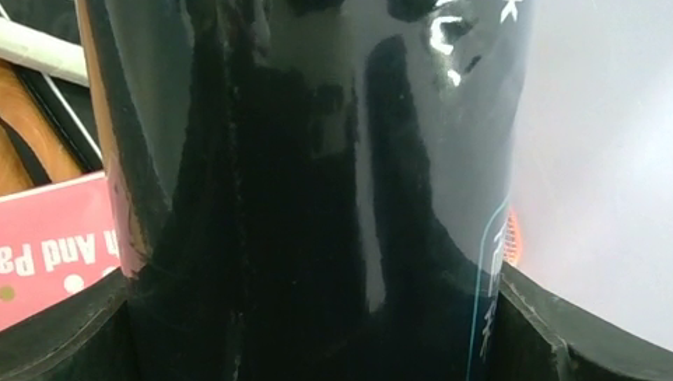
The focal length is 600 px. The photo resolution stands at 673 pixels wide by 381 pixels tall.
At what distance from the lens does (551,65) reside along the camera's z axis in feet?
2.471

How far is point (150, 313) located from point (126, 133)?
2.9cm

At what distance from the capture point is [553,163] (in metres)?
0.727

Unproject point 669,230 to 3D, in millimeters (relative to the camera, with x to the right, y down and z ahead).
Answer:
(343, 41, 626)

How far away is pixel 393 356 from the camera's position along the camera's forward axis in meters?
0.085

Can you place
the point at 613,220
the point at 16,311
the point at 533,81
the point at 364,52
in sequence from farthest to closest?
the point at 533,81, the point at 613,220, the point at 16,311, the point at 364,52

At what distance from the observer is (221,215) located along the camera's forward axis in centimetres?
7.7

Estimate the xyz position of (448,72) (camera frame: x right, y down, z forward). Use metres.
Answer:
(0.014, -0.014, 0.074)

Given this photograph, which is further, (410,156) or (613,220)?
(613,220)

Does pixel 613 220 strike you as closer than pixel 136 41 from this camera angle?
No

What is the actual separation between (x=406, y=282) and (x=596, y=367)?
0.084 ft

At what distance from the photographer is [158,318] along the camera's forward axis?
0.090 meters

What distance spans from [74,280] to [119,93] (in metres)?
0.320

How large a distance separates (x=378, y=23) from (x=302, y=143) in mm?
16

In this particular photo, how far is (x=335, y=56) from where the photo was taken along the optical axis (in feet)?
0.222

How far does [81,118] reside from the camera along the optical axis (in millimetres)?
420

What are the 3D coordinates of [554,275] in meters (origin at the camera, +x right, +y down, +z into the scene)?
(0.252, 0.098, 0.701)

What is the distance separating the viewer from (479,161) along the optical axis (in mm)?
82

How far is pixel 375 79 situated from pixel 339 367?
40mm

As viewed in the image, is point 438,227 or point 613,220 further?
point 613,220

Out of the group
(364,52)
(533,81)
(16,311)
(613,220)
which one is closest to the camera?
(364,52)

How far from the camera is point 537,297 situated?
10.8cm
